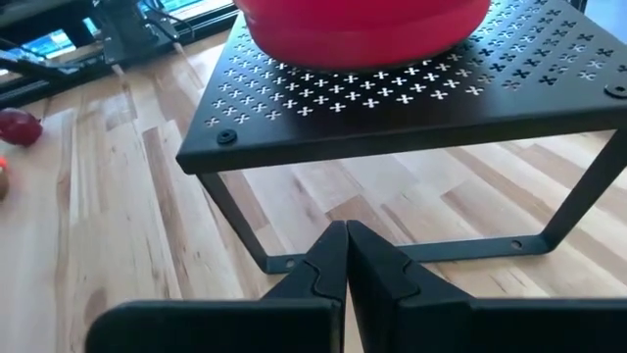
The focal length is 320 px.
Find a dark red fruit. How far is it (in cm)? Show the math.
Pixel: (18, 127)
Edge pixels: (17, 144), (23, 110)
Apparent span = √((23 - 17)² + (144 - 110)²) = 35 px
Physical span ≈ 4.6 cm
Distance from the camera = focal length · physical span / apparent span = 320 · 4.6 / 35 = 42.1 cm
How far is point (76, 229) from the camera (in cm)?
31.1
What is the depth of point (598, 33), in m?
0.160
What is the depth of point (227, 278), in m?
0.251
